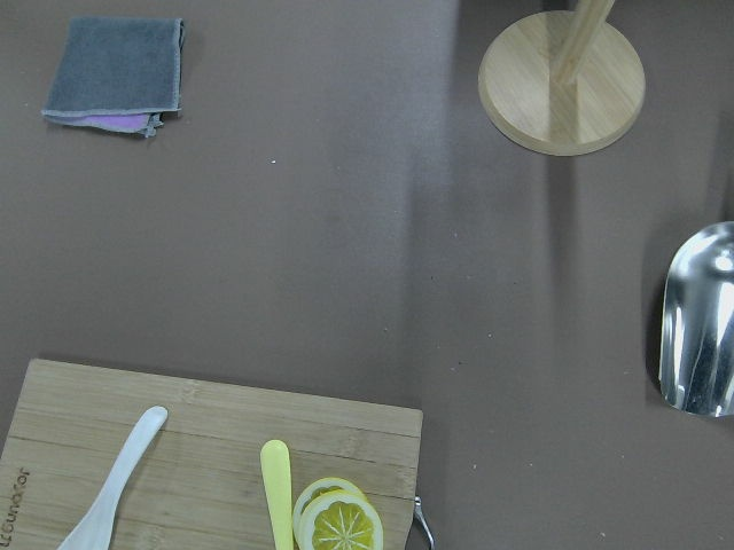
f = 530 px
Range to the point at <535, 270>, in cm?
approx. 45.1cm
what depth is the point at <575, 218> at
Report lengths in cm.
approx. 46.1cm
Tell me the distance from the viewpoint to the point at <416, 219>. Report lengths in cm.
approx. 47.1cm
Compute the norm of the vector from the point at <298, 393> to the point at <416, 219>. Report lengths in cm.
approx. 18.1cm
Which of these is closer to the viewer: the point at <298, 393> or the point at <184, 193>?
the point at <298, 393>
